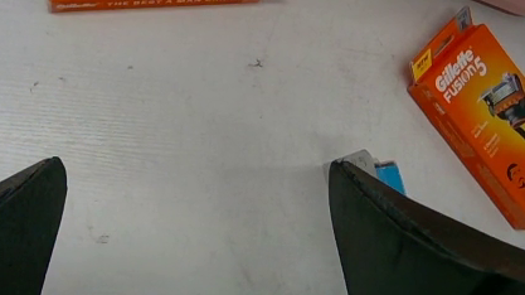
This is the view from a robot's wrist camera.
Looking at this photo, which direction (right or left) should the gripper shift to avoid the orange pack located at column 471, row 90?
Options: left | right
left
So if the arm pushes the gripper 7 in forward, do the fingertips end up past the orange pack or not?
Options: No | Yes
No
